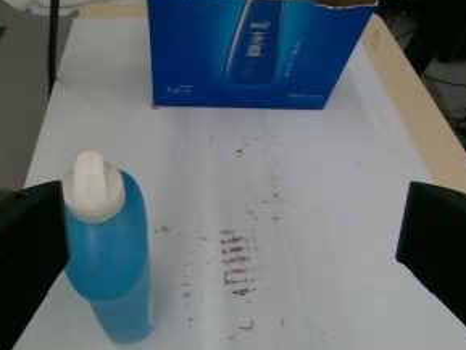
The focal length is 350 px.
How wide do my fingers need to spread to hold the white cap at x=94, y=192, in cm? 3.2
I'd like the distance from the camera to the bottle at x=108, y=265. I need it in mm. 194
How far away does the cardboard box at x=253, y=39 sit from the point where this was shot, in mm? 406
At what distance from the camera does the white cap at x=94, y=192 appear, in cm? 18.1
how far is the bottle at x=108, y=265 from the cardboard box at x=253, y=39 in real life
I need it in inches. 12.5
